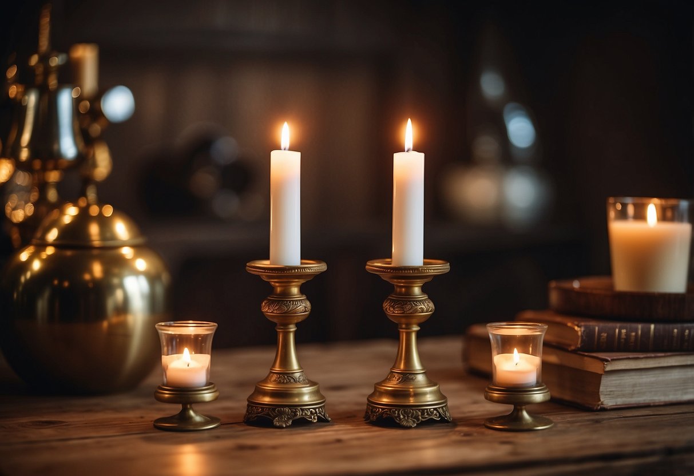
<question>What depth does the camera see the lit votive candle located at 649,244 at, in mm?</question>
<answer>1390 millimetres, roughly.</answer>
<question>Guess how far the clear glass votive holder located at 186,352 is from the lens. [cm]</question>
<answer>118.4 centimetres or so.</answer>
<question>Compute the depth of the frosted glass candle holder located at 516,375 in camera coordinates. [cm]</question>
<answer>The depth is 117.8 centimetres.</answer>
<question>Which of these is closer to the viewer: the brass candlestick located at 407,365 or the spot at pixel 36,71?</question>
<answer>Should be the brass candlestick located at 407,365.</answer>
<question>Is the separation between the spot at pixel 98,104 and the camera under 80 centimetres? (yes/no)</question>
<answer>no</answer>
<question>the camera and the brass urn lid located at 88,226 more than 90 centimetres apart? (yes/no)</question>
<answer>yes</answer>
